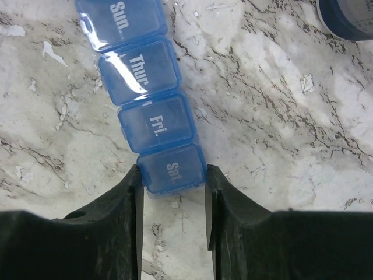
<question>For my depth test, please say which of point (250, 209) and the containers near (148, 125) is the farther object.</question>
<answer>The containers near (148, 125).</answer>
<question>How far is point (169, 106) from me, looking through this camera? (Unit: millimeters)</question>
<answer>120 mm.</answer>
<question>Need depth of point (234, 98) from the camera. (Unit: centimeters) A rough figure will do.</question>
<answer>14 cm.</answer>
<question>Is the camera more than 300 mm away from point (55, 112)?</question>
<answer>No.</answer>
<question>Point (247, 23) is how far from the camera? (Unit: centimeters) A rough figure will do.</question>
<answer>13 cm.</answer>
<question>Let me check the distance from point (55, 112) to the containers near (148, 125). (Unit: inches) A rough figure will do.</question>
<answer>3 in.</answer>
